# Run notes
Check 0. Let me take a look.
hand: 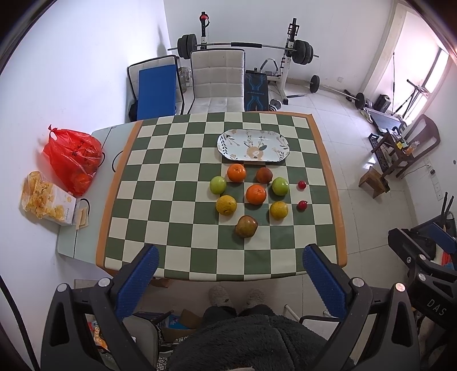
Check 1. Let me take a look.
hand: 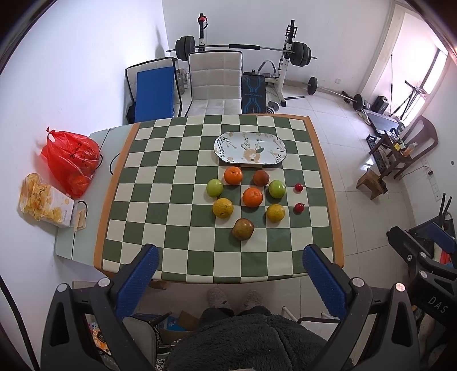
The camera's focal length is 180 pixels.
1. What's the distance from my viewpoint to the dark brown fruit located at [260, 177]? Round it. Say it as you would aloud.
fifty-six centimetres
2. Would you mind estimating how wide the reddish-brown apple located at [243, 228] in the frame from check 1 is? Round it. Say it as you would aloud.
six centimetres
